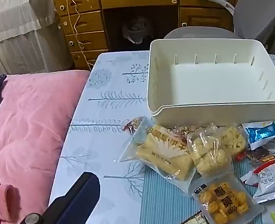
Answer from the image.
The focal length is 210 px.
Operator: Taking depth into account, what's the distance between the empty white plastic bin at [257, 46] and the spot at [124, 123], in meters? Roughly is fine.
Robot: 0.40m
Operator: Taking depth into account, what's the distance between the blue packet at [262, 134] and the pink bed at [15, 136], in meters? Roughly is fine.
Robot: 0.82m
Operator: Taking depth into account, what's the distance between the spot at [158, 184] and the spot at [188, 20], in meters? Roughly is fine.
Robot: 1.09m
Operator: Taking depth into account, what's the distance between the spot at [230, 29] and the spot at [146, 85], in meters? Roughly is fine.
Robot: 0.92m
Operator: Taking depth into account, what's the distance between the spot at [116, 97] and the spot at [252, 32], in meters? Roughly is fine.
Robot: 0.57m
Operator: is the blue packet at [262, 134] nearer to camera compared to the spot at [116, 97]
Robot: Yep
